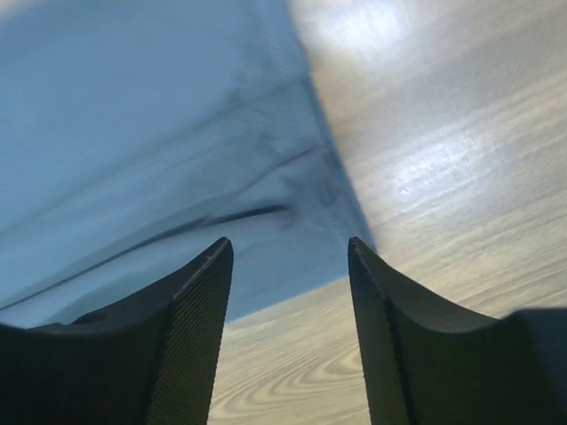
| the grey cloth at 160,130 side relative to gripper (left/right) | Left. |
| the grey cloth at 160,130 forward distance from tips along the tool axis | 0.089 meters. |
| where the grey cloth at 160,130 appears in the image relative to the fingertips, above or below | Above. |
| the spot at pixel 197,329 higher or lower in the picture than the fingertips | Lower. |
